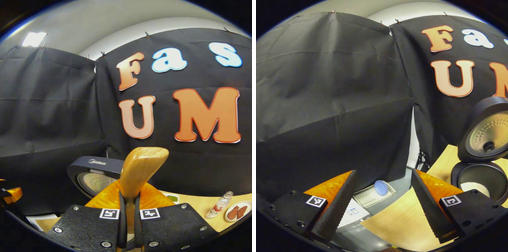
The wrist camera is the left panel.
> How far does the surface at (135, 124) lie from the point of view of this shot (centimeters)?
74.7 cm
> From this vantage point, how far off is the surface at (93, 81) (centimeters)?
104.4 cm
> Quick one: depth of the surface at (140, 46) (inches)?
26.1 in
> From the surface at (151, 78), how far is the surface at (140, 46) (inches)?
14.2 in
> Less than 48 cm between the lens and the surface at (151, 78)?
no
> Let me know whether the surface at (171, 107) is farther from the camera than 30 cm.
yes
